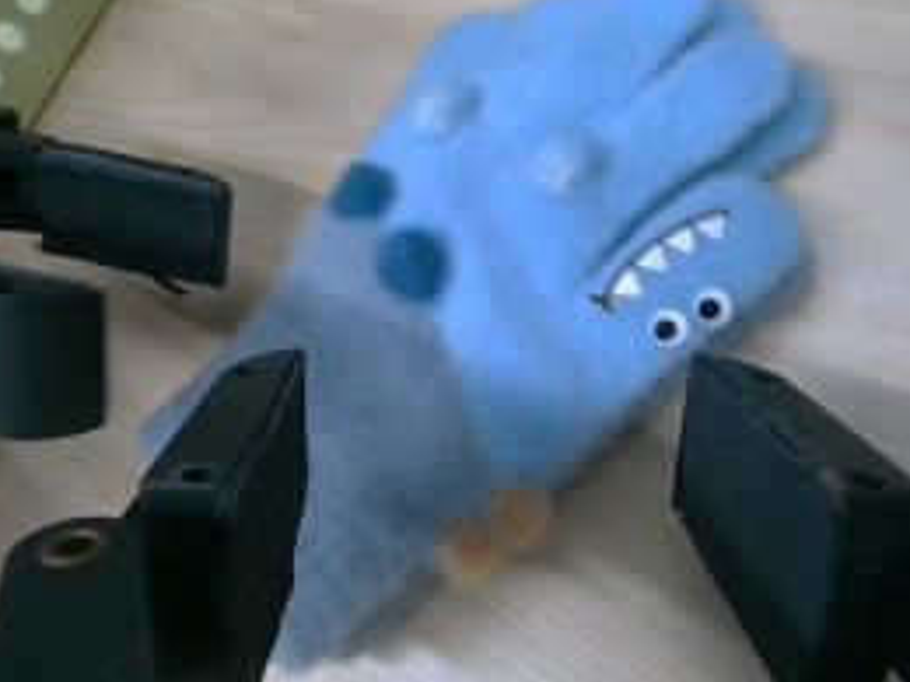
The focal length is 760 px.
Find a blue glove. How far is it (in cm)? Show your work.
Location: (551, 243)
Opposite edges: (350, 167), (616, 436)
Span in the image = √((616 - 350)² + (436 - 167)²) = 378 px
True span ≈ 7.1 cm
Depth = focal length · true span / span in the image = 760 · 7.1 / 378 = 14.3 cm
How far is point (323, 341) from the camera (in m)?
0.143
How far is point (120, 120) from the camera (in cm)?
24.3
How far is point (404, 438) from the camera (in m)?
0.132
